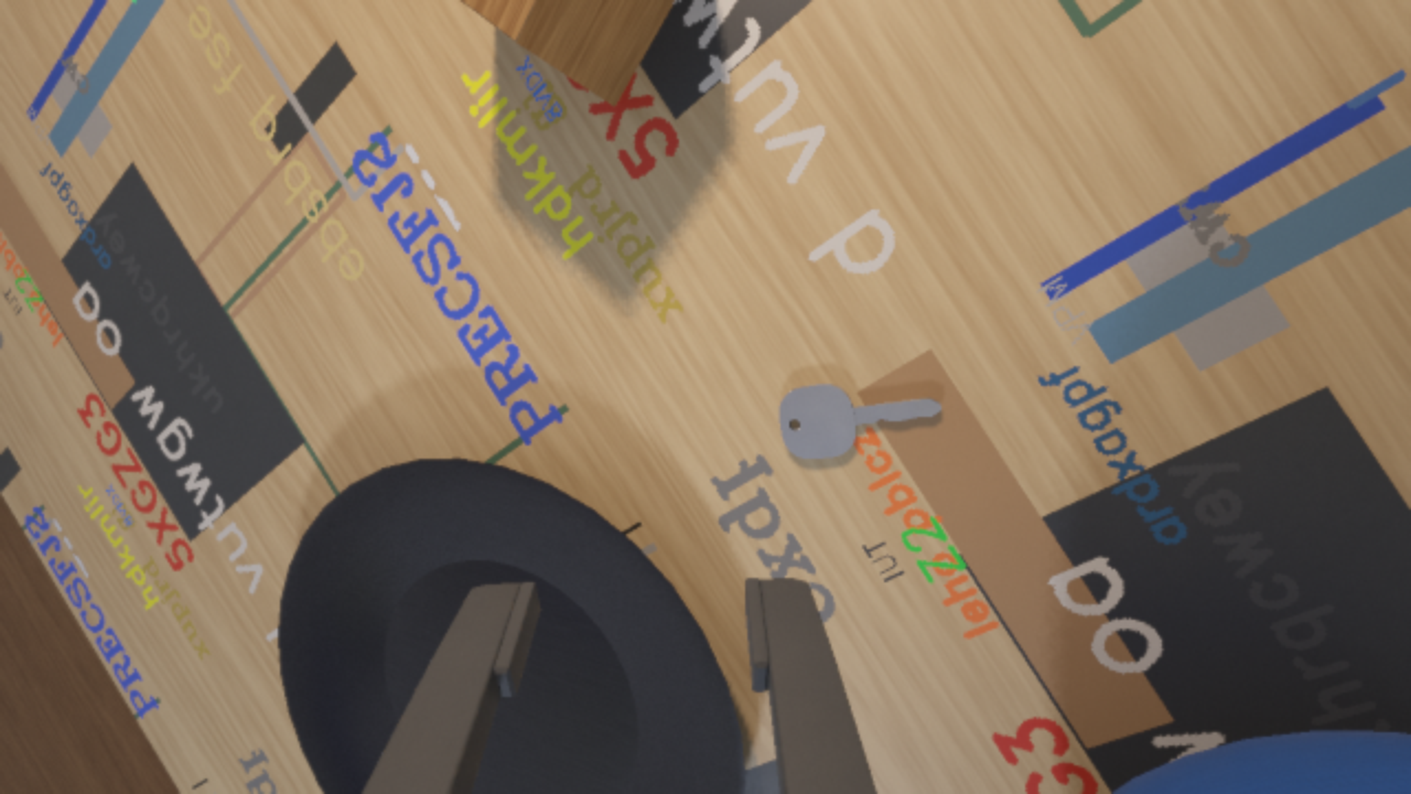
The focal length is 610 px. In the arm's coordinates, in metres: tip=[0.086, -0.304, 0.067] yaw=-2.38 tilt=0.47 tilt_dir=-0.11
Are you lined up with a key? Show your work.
Key: at (836, 417)
Spot straight below the gripper: (781, 429)
Offset right in the picture ≈ 0.018 m
Offset up in the picture ≈ 0.006 m
Picture right, in the arm's axes = (cos(yaw), sin(yaw)) = (cos(-2.38), sin(-2.38)) = (-0.724, -0.690)
Picture up, in the arm's axes = (-sin(yaw), cos(yaw)) = (0.690, -0.724)
Move = offset right × picture right + offset up × picture up = 0.018 × (-0.724, -0.690) + 0.006 × (0.690, -0.724) = (-0.009, -0.017) m
Target = tip + move = (0.086, -0.304) + (-0.009, -0.017) = (0.077, -0.321) m
Length of the move = √((-0.009)² + (-0.017)²) = 0.019 m
Lined up (within 0.02 m)? 0.019 < 0.02, so yes
